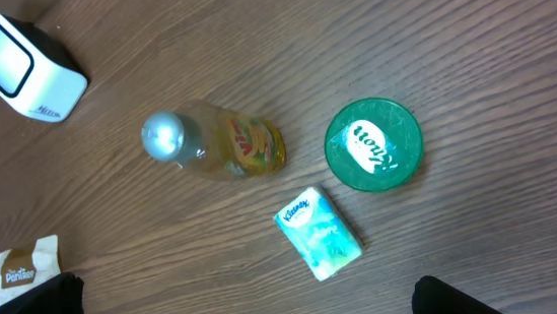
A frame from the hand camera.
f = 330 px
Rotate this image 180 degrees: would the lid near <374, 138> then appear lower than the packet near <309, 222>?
yes
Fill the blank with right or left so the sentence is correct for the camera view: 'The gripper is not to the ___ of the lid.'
right
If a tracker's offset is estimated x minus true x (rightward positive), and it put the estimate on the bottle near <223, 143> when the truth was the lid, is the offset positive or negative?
negative
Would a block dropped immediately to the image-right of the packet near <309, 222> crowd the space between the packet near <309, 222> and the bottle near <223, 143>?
no
